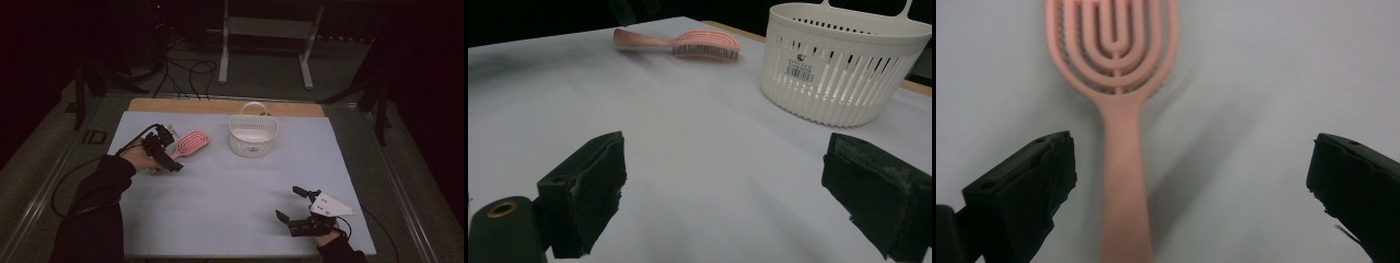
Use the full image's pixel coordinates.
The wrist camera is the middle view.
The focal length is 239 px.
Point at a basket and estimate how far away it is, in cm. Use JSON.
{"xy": [846, 66], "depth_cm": 22.7}
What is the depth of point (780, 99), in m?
0.288
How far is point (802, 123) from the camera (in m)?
0.271
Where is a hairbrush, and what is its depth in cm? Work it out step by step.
Location: (687, 43)
Edge pixels: (614, 37), (739, 47)
Span in the image = sqrt((739 - 614)**2 + (47 - 37)**2) = 125 px
True span ~ 23.0 cm
Depth = focal length * true span / span in the image = 239 * 23.0 / 125 = 44.0 cm
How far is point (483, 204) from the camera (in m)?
0.178
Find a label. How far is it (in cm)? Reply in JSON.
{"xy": [802, 66], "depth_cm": 24.5}
